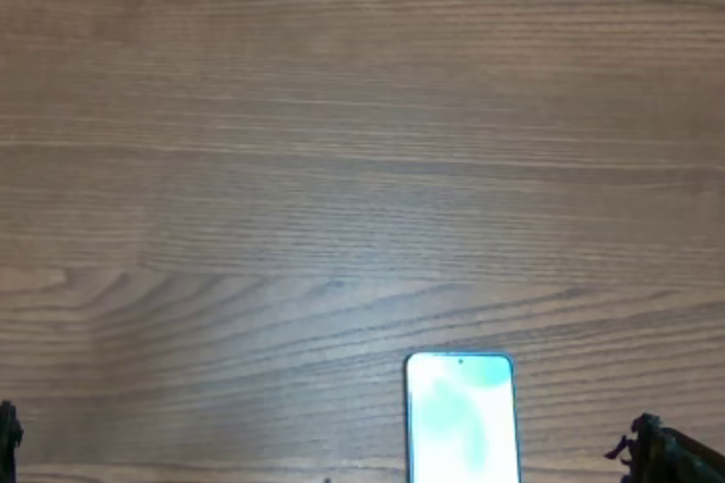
Relative to the hand, does the phone at (460, 392) fall on the left or right? Right, I think.
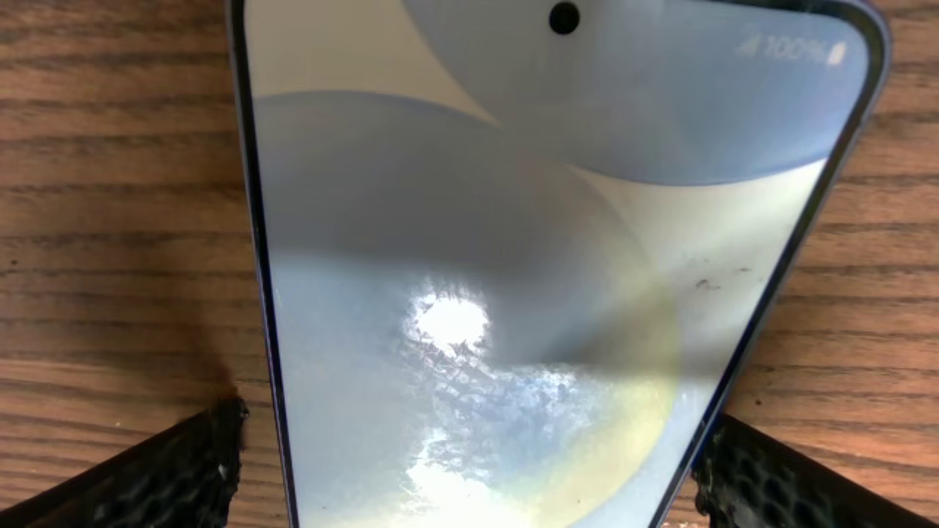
Relative to the hand, does the phone at (543, 166) fall on the left or right? Right, I think.
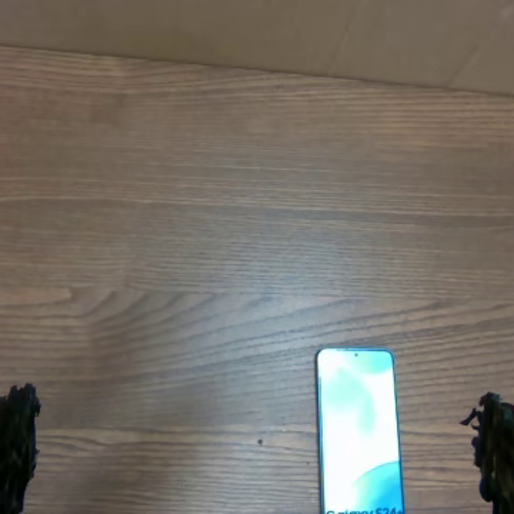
Relative to the hand, does the phone at (356, 380) fall on the left or right? Right, I think.
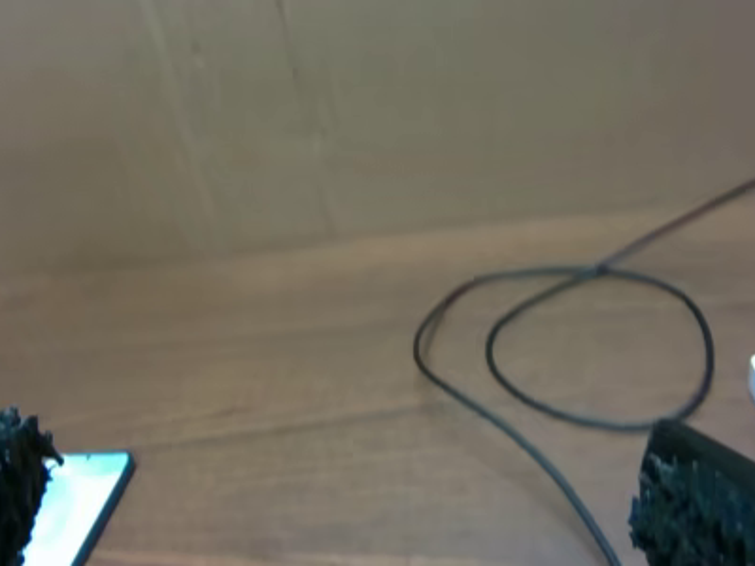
Relative to the hand, does the phone at (85, 483) fall on the left or right? Left, I think.
